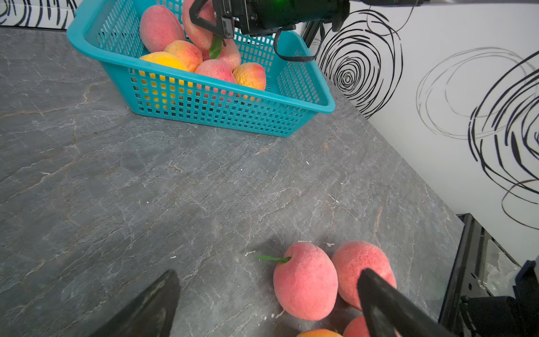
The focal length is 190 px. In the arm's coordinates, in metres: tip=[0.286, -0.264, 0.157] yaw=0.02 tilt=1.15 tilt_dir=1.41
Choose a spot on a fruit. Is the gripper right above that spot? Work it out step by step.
Fruit: at (306, 284)
Spot straight below the gripper: (215, 301)
Offset right in the picture ≈ 0.077 m
Offset up in the picture ≈ 0.010 m
Picture right, in the arm's axes = (cos(yaw), sin(yaw)) = (cos(0.02), sin(0.02)) = (1.000, 0.020)
Picture up, in the arm's axes = (-sin(yaw), cos(yaw)) = (-0.020, 1.000)
Move = offset right × picture right + offset up × picture up = 0.077 × (1.000, 0.020) + 0.010 × (-0.020, 1.000) = (0.077, 0.012) m
Target = tip + move = (0.286, -0.264) + (0.077, 0.012) = (0.363, -0.252) m
Distance to move = √(0.077² + 0.012²) = 0.078 m
Lined up (within 0.02 m)? 0.078 ≥ 0.02, so no
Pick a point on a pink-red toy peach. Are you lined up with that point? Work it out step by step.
Pink-red toy peach: at (160, 28)
Spot straight below the gripper: (215, 301)
Offset right in the picture ≈ -0.166 m
Offset up in the picture ≈ 0.360 m
Picture right, in the arm's axes = (cos(yaw), sin(yaw)) = (cos(0.02), sin(0.02)) = (1.000, 0.020)
Picture up, in the arm's axes = (-sin(yaw), cos(yaw)) = (-0.020, 1.000)
Move = offset right × picture right + offset up × picture up = -0.166 × (1.000, 0.020) + 0.360 × (-0.020, 1.000) = (-0.173, 0.357) m
Target = tip + move = (0.286, -0.264) + (-0.173, 0.357) = (0.113, 0.093) m
Distance to move = √((-0.173)² + 0.357²) = 0.397 m
Lined up (within 0.02 m)? 0.397 ≥ 0.02, so no
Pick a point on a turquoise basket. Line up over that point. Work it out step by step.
Turquoise basket: at (165, 93)
Spot straight below the gripper: (215, 301)
Offset right in the picture ≈ -0.116 m
Offset up in the picture ≈ 0.220 m
Picture right, in the arm's axes = (cos(yaw), sin(yaw)) = (cos(0.02), sin(0.02)) = (1.000, 0.020)
Picture up, in the arm's axes = (-sin(yaw), cos(yaw)) = (-0.020, 1.000)
Move = offset right × picture right + offset up × picture up = -0.116 × (1.000, 0.020) + 0.220 × (-0.020, 1.000) = (-0.120, 0.218) m
Target = tip + move = (0.286, -0.264) + (-0.120, 0.218) = (0.166, -0.046) m
Distance to move = √((-0.120)² + 0.218²) = 0.249 m
Lined up already (within 0.02 m)? 0.249 ≥ 0.02, so no
